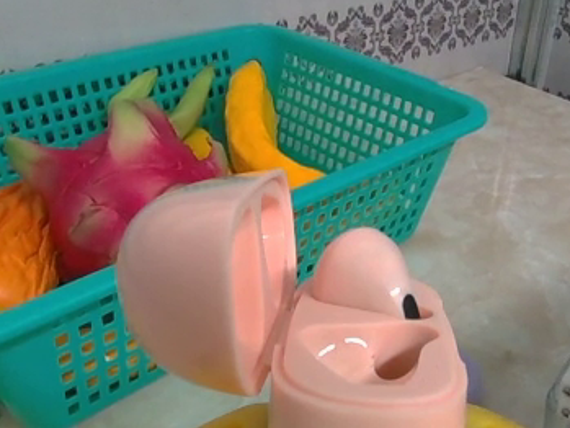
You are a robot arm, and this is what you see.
If a person described the seated earbud seen at (360, 271) as being to the left of the dragon fruit seen at (95, 185) here, did they get it right?
1) yes
2) no
-> 2
Comparing closeness to the camera, which of these claims is a mistake: the dragon fruit seen at (95, 185) is nearer or the lid is nearer?
1) the dragon fruit is nearer
2) the lid is nearer
-> 1
If someone claimed the lid is smaller than the seated earbud seen at (360, 271), would they be in error?
1) yes
2) no
-> 1
Pulling the teal basket seen at (59, 356) to centre it in the picture: is the trailing edge its left or right side?
1) left
2) right
-> 1
Which way would a fan aimed from the lid at the dragon fruit seen at (95, 185) push the air, left or right as seen by the camera?
1) right
2) left
-> 2
